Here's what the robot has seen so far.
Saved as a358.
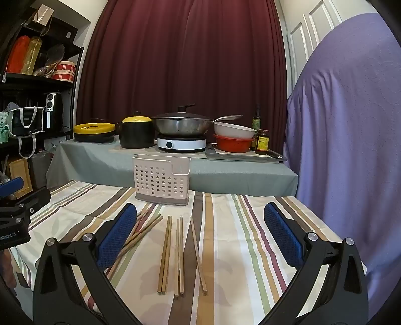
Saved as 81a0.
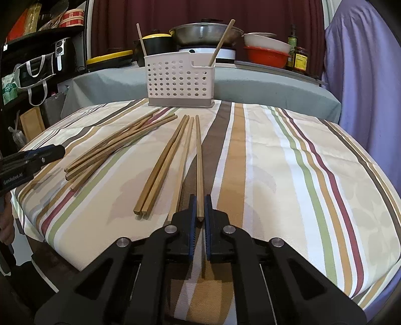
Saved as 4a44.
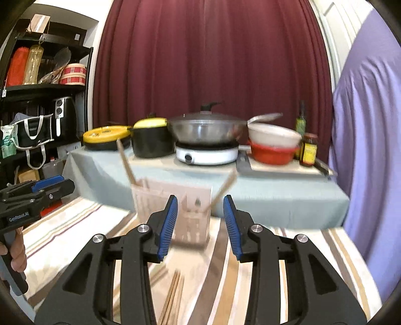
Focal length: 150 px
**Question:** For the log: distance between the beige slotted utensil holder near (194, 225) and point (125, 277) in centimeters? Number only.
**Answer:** 27.7

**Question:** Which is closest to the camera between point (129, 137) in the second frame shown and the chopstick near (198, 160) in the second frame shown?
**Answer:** chopstick near (198, 160) in the second frame shown

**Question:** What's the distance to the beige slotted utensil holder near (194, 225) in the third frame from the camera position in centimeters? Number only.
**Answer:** 30.5

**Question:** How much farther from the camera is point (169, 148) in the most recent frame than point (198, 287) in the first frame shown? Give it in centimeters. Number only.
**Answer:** 50.5

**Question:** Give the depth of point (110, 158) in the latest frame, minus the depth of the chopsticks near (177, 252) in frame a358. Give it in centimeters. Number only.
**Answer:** 36.9

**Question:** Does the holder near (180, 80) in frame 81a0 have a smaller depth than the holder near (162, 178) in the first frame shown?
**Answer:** yep

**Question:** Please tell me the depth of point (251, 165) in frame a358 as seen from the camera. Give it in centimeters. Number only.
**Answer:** 67.0

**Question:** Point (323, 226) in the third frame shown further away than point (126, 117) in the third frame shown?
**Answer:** nope

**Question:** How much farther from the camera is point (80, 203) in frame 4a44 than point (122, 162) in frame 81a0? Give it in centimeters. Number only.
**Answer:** 27.5

